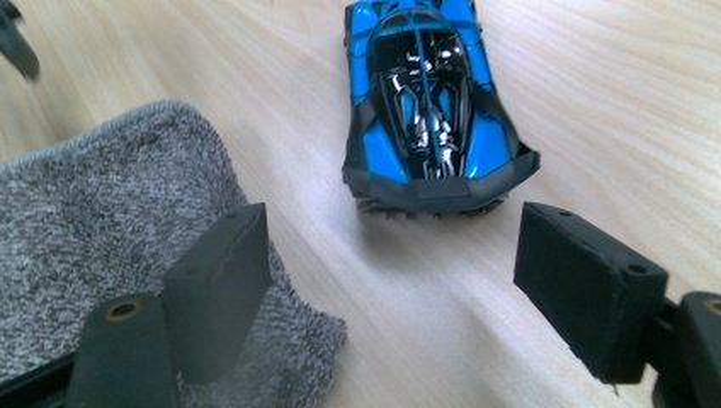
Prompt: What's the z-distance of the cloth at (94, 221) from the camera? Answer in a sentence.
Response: From the lens, the cloth at (94, 221) is about 132 mm away.

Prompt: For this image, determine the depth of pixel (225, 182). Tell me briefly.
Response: In camera coordinates, pixel (225, 182) has a depth of 134 mm.

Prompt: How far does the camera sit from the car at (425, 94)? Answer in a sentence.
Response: The distance from the camera to the car at (425, 94) comes out to 146 mm.

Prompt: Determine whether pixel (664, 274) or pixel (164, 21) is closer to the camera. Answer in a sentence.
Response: Looking at pixel (664, 274) and pixel (164, 21), the camera sits closer to pixel (664, 274).

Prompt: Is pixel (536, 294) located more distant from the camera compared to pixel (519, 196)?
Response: No.

